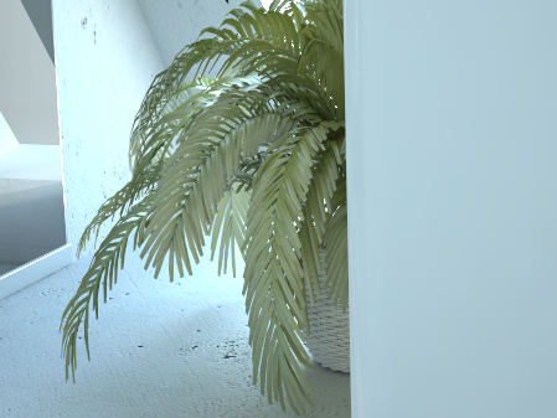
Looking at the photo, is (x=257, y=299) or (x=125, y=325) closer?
(x=257, y=299)

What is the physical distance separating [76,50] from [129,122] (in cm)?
38

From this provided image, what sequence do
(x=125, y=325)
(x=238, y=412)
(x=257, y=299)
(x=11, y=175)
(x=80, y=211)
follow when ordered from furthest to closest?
(x=80, y=211)
(x=11, y=175)
(x=125, y=325)
(x=238, y=412)
(x=257, y=299)

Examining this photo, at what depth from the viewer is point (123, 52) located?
340 cm

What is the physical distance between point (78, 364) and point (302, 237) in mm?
732

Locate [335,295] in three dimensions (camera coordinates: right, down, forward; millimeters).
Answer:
(105, 158, 2036)

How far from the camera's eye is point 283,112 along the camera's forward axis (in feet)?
7.09

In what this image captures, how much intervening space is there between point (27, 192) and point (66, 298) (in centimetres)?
31

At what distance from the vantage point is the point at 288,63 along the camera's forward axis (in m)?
2.15

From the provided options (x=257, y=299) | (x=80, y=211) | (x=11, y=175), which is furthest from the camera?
(x=80, y=211)

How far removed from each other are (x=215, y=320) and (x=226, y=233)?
0.25 metres

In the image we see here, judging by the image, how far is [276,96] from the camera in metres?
2.14

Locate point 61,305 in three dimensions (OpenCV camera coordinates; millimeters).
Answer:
(-543, 240, 2833)

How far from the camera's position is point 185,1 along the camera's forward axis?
341cm

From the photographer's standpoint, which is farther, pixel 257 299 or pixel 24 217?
pixel 24 217

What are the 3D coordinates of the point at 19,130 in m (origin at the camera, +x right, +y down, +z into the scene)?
(-0.68, -0.21, 2.92)

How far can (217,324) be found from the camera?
2646 millimetres

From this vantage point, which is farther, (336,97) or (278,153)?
(336,97)

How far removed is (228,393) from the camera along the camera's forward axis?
7.35 feet

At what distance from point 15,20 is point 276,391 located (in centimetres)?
140

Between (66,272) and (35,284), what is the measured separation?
122mm

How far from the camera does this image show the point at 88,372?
239 cm

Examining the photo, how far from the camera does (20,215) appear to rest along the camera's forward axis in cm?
295
